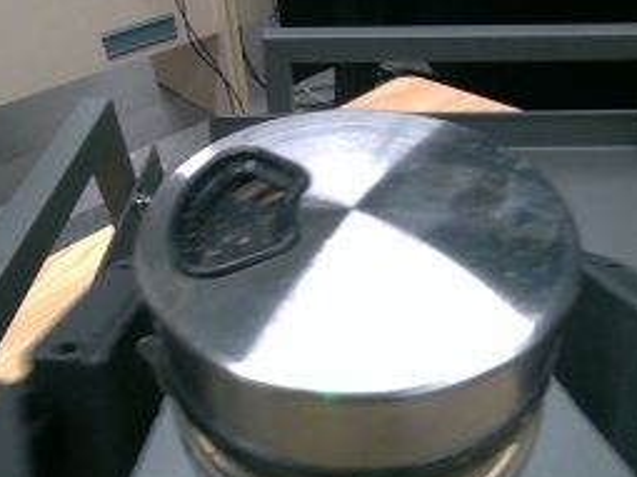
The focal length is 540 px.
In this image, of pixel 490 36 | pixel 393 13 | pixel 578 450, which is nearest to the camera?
pixel 578 450

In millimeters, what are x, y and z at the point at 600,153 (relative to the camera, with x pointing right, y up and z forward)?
(143, 43, 280)

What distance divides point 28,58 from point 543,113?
1343 mm

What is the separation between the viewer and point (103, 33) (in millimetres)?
1373

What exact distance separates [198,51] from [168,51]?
0.823 ft

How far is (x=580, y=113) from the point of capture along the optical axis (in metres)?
0.28

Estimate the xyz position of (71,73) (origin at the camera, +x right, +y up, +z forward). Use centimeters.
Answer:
(-63.4, 42.2, 136.7)

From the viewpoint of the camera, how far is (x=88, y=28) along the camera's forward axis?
1.34 m

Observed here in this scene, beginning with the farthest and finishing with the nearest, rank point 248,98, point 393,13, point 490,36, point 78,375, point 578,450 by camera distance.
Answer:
point 248,98 > point 393,13 > point 490,36 > point 578,450 > point 78,375

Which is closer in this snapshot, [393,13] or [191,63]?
[393,13]

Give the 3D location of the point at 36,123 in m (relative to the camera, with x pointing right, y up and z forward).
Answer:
(-1.017, 0.413, 1.913)

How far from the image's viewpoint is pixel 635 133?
0.28m

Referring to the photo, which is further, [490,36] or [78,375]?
[490,36]

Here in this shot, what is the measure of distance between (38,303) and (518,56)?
340mm

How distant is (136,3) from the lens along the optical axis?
1.39m

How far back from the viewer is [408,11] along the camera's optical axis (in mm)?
1563

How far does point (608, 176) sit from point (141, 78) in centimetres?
220.2

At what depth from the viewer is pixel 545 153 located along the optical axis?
0.28 m

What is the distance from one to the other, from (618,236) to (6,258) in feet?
0.76

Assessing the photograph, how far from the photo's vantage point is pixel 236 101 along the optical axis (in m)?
1.76

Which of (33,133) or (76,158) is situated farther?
(33,133)

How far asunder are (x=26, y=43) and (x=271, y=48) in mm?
1269

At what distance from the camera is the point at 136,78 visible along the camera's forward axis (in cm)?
219.3
